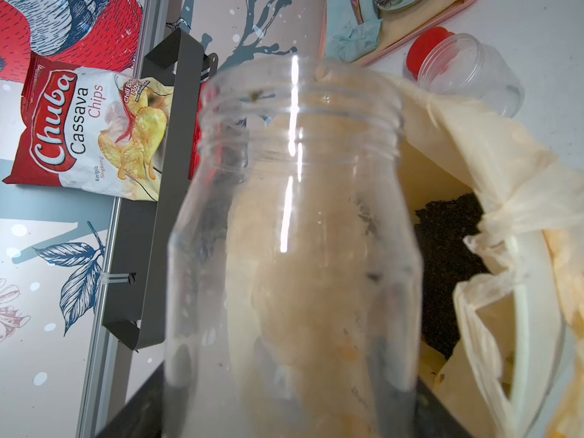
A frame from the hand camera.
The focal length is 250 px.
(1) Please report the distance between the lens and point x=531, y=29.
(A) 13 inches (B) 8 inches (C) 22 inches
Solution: A
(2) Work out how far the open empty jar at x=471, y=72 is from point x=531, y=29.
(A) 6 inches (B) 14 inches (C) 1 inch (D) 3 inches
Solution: A
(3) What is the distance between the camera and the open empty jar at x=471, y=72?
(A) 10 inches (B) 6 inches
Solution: A
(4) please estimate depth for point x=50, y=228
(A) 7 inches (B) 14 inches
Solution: B
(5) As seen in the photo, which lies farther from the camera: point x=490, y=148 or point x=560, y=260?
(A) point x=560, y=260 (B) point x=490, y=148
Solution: A
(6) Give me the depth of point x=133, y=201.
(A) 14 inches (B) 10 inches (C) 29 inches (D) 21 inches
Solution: A
